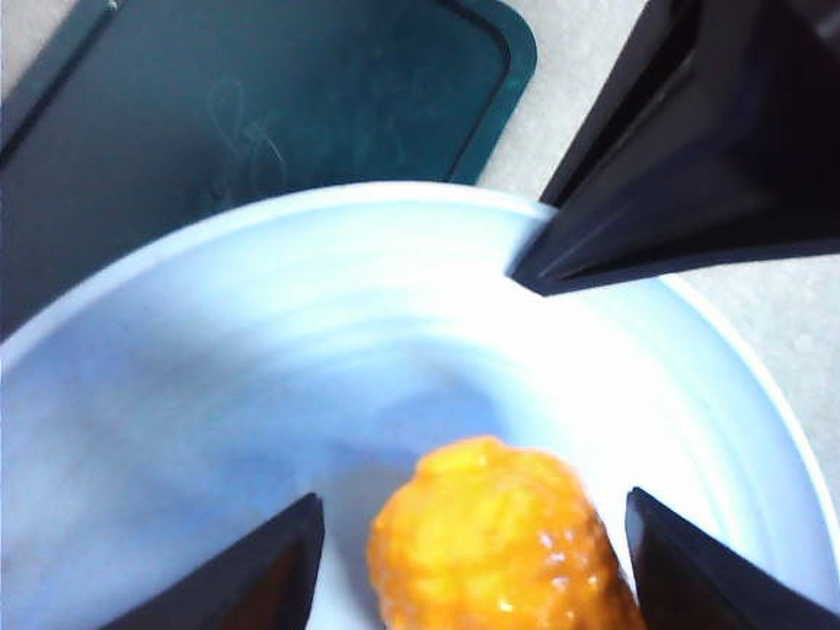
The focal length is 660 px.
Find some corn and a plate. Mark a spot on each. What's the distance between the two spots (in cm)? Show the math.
Corn: pixel (502, 597), depth ≈ 10.4 cm
Plate: pixel (220, 422), depth ≈ 15.1 cm
Offset in the image plane ≈ 6.6 cm
Depth offset = 15.1 - 10.4 = 4.7 cm
Straight-line distance = √(offset in the image plane² + depth offset²) = √(6.6² + 4.7²) = 8.1 cm
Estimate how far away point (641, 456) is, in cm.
17.6
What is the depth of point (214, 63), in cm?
26.7
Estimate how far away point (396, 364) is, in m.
0.163
